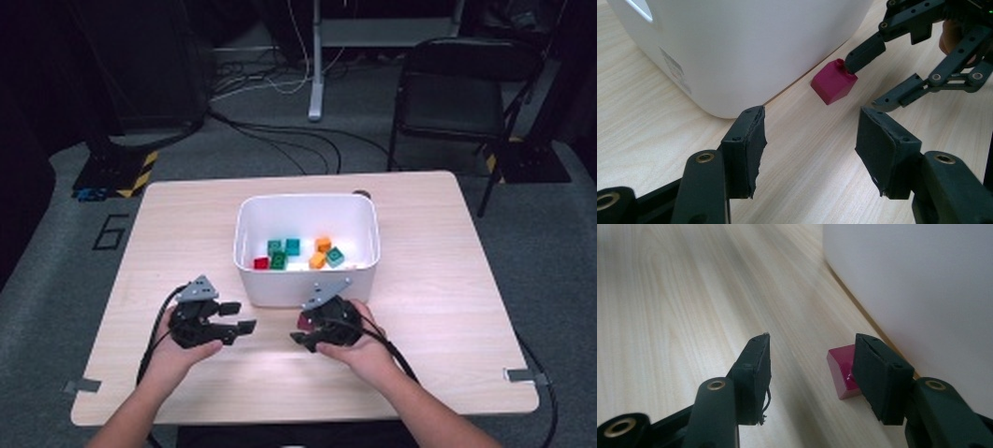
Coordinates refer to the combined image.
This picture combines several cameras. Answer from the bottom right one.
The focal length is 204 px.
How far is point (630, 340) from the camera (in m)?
0.16
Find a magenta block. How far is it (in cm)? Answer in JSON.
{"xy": [839, 373], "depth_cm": 12.8}
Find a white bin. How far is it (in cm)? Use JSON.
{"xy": [924, 285], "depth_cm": 9.8}
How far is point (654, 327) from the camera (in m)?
0.17
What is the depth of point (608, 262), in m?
0.21
